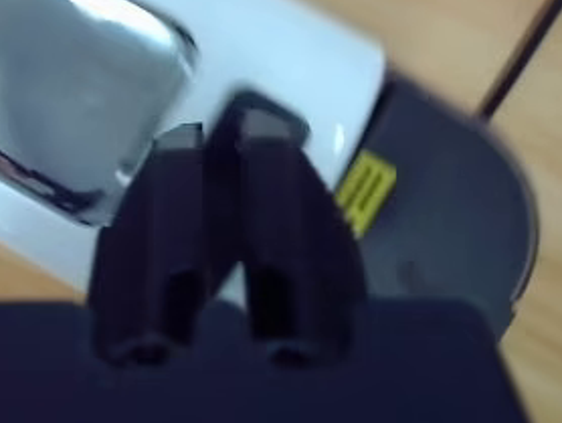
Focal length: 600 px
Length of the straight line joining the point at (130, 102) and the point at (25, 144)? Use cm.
Roughly 2.6cm.
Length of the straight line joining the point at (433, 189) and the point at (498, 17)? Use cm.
Roughly 20.5cm.
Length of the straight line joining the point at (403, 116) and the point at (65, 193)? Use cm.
Roughly 10.2cm.
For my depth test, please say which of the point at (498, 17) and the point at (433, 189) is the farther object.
The point at (498, 17).
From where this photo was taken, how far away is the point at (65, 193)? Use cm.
Roughly 13.3cm.
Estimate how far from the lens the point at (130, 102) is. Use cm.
Roughly 12.7cm.
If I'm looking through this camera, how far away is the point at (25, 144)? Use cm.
Roughly 12.9cm.
